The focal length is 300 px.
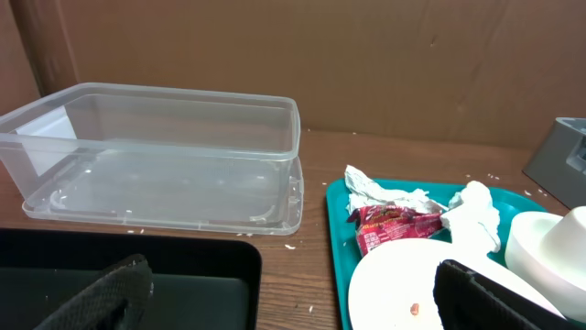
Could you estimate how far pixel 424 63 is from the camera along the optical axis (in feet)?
1.811

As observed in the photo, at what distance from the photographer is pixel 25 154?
1.071 ft

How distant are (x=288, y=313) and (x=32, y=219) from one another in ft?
1.011

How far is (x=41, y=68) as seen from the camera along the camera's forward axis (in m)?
0.584

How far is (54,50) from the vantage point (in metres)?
0.565

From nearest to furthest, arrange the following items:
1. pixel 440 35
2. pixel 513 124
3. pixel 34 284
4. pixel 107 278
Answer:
1. pixel 107 278
2. pixel 34 284
3. pixel 440 35
4. pixel 513 124

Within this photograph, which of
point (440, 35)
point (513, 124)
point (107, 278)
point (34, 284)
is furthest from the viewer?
point (513, 124)

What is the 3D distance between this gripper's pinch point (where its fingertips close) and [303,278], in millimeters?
219

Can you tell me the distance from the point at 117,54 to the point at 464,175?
67.3cm

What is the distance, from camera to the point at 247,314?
0.258m

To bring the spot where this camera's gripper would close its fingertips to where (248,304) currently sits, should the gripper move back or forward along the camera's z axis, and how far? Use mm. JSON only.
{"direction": "forward", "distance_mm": 171}

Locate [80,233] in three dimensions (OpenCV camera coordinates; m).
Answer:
(-0.195, 0.062, 0.269)

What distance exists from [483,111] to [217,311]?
24.08 inches

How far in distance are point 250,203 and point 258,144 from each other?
0.502ft

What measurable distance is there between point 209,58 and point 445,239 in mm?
495

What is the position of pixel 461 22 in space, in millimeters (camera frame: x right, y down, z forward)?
(294, -250, 514)

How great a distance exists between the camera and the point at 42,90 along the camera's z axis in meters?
0.605

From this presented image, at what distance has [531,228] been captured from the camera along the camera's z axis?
31.6 cm

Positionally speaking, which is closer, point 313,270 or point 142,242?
point 142,242

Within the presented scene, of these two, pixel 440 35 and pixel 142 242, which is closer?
pixel 142 242

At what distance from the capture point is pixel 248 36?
1.771 feet

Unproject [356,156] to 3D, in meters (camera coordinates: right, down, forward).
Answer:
(0.114, -0.017, 0.536)

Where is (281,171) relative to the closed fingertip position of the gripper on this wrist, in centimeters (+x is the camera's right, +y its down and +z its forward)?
(-1.1, -2.7, 21.7)

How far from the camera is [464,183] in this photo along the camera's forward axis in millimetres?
482

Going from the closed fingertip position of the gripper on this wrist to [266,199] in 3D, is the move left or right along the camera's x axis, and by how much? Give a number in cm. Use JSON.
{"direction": "left", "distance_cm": 3.1}

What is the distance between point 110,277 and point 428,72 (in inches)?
23.93

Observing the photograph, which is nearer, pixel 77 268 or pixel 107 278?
pixel 107 278
